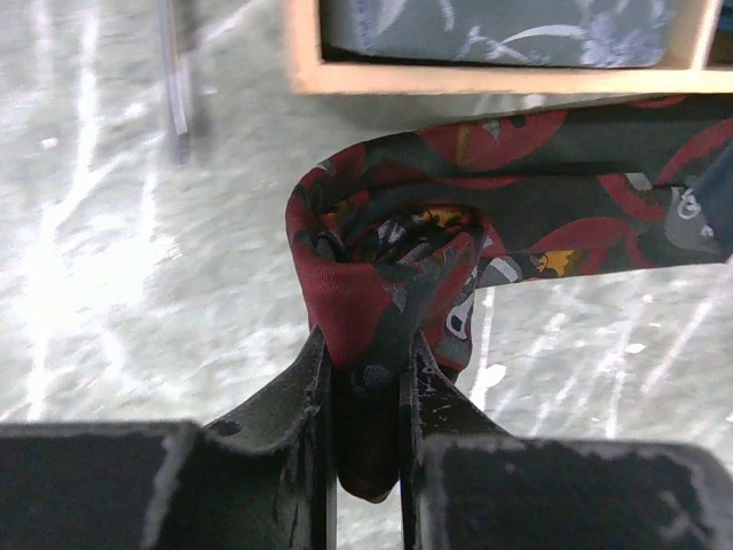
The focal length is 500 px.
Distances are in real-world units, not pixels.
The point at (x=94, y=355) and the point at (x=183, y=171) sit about 8.2cm from each other.
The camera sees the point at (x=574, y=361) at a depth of 24.1cm.
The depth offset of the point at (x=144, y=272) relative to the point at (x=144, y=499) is 15.3cm.
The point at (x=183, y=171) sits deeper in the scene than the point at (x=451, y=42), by 5.9cm.
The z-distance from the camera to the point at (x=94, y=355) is 19.5cm.
